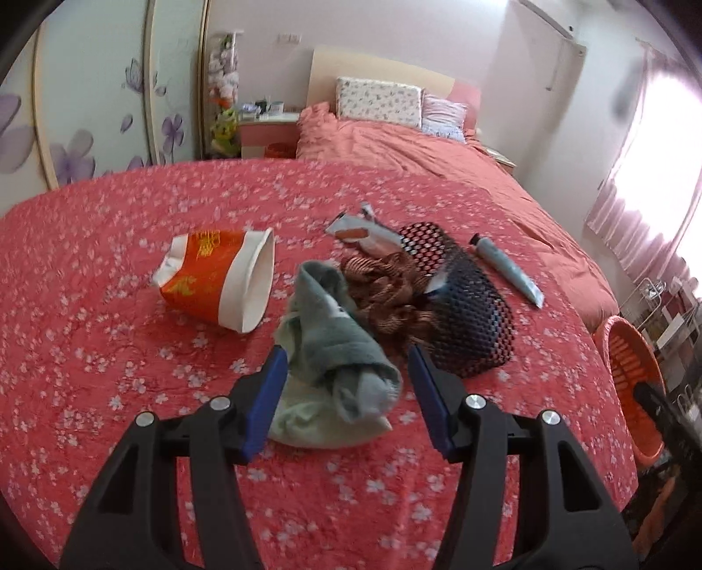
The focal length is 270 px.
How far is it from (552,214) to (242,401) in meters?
3.210

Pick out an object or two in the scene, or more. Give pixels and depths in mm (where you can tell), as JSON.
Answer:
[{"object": "black mesh pouch", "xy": [470, 316]}, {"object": "red floral cover", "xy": [131, 350], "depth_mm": 148}, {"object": "green sock", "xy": [338, 350], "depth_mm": 137}, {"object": "paper cup", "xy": [220, 276], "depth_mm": 162}]

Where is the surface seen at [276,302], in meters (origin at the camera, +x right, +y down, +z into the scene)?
(-0.058, 0.011, 0.205)

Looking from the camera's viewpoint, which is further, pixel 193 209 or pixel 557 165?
pixel 557 165

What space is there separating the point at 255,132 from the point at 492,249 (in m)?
1.857

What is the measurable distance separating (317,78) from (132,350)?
2128mm

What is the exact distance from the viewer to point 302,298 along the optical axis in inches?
6.48

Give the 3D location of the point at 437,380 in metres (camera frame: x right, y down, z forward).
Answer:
(0.031, 0.033, 0.088)

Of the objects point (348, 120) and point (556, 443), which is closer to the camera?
point (556, 443)

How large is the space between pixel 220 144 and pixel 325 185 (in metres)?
1.937

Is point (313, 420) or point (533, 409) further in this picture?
point (533, 409)

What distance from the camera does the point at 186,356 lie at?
159 millimetres

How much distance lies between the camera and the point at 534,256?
1.102 feet

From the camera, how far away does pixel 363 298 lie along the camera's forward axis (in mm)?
197

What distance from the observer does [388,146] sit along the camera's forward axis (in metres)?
1.363

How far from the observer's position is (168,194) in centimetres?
29.1

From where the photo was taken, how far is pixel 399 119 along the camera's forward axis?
1697mm

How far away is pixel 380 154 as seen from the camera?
123.5 cm
